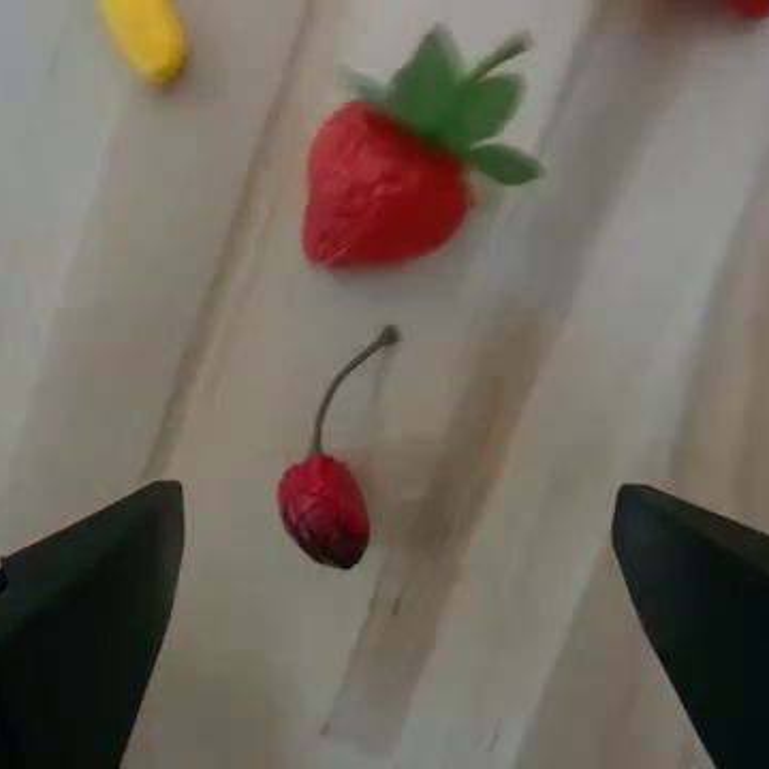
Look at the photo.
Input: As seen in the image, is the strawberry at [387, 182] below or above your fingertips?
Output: above
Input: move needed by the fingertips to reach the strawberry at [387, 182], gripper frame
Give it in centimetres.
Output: 0.2 cm to the left, 4.8 cm up and 3.0 cm forward
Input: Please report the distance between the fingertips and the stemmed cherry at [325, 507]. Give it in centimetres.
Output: 2.7 cm
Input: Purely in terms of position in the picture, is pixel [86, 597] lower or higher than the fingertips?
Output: lower
